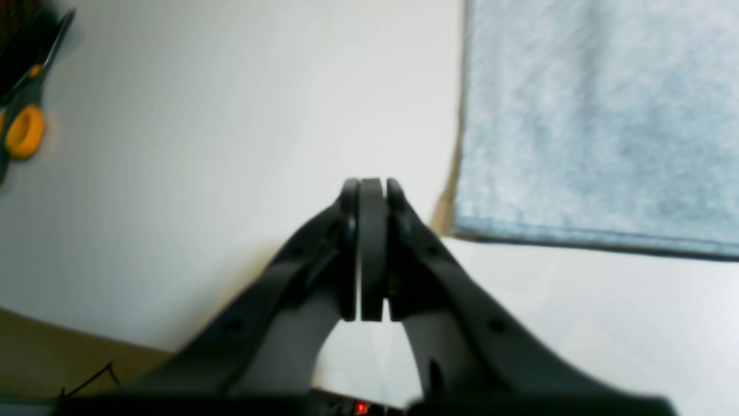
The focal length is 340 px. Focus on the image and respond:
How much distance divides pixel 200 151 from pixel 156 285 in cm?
9.1

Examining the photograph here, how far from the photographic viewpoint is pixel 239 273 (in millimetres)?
184

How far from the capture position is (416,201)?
0.552 ft

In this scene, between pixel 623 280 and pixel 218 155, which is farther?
pixel 218 155

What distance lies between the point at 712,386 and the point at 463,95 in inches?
6.15

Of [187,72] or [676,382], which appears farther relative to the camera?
[187,72]

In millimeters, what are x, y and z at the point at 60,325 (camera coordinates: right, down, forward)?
(-199, 76, 211)

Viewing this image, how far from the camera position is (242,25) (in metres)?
0.27

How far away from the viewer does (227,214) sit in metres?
0.20

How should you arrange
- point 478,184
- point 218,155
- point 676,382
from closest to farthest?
point 676,382, point 478,184, point 218,155

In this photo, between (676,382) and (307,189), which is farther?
(307,189)

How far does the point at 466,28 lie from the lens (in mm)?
199

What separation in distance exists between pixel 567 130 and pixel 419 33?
0.349 feet

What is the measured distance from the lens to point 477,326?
0.201 ft

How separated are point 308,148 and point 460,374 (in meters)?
0.16

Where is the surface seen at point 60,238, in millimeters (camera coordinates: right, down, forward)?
(-224, 22, 241)

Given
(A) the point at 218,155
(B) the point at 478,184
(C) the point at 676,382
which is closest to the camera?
(C) the point at 676,382

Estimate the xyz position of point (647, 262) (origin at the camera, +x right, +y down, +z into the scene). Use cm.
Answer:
(10.8, 2.1, 13.0)

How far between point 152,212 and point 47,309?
0.10 metres

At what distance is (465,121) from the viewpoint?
0.18 m

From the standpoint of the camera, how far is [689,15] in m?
0.16

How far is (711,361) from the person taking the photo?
113mm

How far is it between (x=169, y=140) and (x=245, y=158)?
0.244 feet
